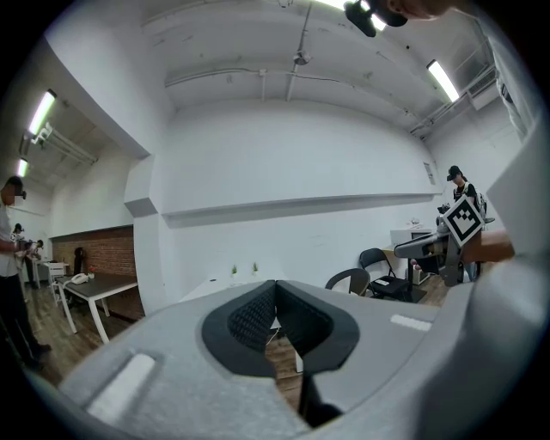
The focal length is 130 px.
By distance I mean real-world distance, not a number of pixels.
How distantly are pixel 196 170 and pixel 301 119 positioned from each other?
5.004 feet

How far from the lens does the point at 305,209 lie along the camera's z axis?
1.491 metres

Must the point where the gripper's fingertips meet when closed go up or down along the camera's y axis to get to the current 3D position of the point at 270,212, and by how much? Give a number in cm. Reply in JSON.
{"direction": "up", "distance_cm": 11.5}

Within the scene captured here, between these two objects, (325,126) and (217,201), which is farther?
(325,126)

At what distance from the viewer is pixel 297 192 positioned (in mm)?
1338

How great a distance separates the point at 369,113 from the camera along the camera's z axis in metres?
1.821

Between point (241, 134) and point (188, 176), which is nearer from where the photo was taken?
point (188, 176)

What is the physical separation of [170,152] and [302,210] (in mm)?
1792

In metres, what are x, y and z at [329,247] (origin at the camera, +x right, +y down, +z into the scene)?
(0.648, 0.343, 1.451)

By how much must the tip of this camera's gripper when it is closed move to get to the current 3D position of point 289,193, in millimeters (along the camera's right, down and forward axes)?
(141, -308, 1215)

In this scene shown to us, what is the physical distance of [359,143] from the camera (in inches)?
63.50

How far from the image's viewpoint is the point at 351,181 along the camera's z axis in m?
1.454

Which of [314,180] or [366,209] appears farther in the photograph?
[366,209]

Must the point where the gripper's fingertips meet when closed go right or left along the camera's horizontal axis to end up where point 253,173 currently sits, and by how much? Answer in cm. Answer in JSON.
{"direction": "left", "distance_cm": 22.9}

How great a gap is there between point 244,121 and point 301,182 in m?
1.103

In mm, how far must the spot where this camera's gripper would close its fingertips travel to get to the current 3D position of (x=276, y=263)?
1315

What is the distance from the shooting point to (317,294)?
3.15 inches

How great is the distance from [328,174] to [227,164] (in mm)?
1161

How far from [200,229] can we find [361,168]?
2.162 m

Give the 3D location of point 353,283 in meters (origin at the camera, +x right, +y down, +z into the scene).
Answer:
(0.841, 0.695, 1.176)

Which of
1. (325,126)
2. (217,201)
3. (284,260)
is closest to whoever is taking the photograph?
(217,201)

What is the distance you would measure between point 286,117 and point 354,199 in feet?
4.829

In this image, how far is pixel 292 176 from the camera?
1.364m

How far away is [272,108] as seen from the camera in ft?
5.008

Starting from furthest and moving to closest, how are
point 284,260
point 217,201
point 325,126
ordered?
point 325,126, point 284,260, point 217,201

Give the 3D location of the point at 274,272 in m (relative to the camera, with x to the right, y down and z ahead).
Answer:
(-0.003, 0.570, 1.288)

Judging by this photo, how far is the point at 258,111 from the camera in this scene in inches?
58.62
